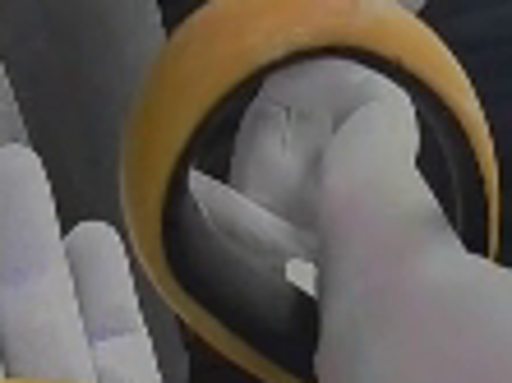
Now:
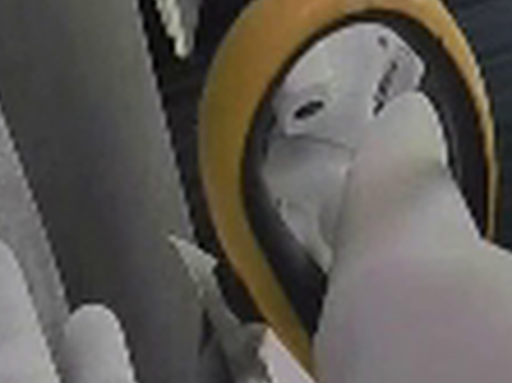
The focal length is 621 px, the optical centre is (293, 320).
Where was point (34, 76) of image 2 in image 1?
out of view
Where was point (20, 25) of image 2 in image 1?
out of view
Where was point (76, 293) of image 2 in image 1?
[58, 191]
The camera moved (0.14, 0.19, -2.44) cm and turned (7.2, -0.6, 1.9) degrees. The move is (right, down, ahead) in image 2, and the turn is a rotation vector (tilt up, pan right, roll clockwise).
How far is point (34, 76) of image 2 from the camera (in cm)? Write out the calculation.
Same point in image 1: out of view, so can't triangulate
Depth ~ 34.7 cm
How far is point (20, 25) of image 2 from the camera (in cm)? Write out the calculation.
Same point in image 1: out of view, so can't triangulate
Depth ~ 33.4 cm
